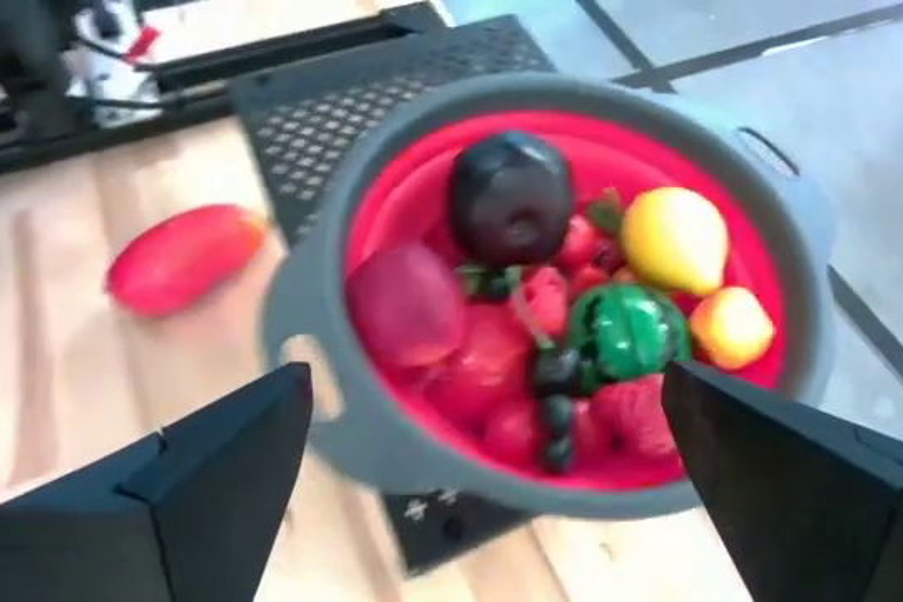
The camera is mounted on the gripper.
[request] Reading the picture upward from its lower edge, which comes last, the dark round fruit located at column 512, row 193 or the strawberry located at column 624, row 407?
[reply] the dark round fruit
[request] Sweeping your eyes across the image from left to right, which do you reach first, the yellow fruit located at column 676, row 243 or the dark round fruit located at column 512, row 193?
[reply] the dark round fruit
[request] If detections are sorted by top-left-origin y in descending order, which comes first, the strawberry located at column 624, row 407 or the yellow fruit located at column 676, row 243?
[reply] the strawberry
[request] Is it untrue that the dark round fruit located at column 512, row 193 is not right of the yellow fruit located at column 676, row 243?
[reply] no
